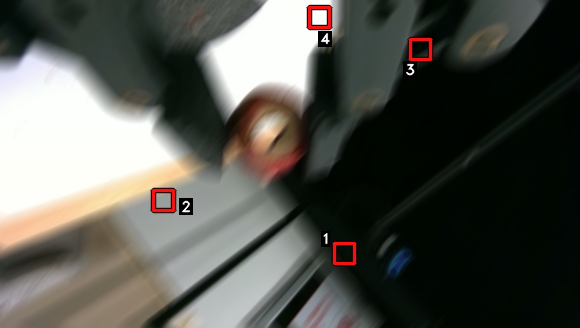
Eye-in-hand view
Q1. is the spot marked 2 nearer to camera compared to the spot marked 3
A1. no

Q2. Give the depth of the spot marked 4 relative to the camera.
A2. 39.7 cm

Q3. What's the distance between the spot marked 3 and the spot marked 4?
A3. 37.2 cm

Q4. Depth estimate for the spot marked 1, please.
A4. 138.5 cm

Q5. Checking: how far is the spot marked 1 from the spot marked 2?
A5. 90.2 cm

